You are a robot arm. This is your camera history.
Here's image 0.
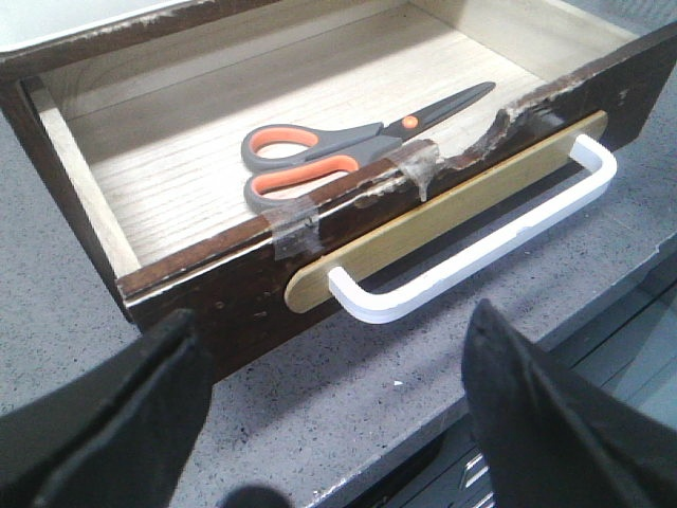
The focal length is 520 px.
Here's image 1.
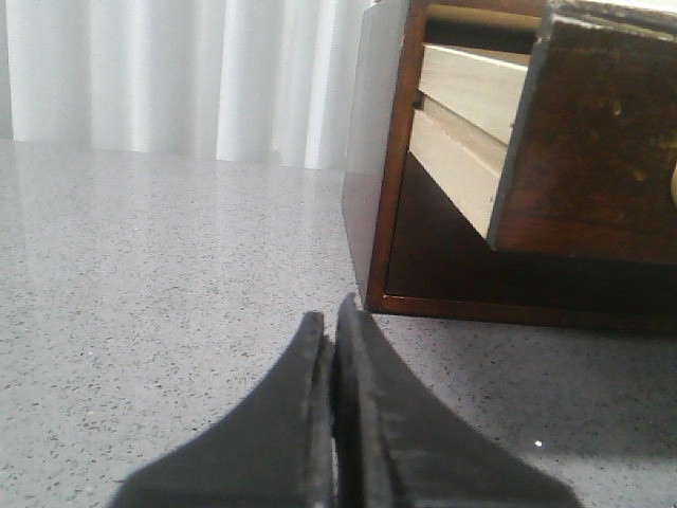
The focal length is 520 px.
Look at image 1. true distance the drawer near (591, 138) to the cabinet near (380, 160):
18 cm
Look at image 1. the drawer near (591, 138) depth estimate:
17 cm
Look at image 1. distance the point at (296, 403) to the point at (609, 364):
31 cm
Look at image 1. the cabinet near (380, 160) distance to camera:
34 cm
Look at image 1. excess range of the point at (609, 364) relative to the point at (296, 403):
25 cm
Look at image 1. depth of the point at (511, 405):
28 cm
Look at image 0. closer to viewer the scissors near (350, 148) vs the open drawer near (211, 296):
The open drawer
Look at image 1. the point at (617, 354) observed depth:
34 cm
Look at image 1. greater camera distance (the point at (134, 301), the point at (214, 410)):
The point at (134, 301)
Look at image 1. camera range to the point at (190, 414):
24 cm
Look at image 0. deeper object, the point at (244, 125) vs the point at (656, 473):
The point at (244, 125)
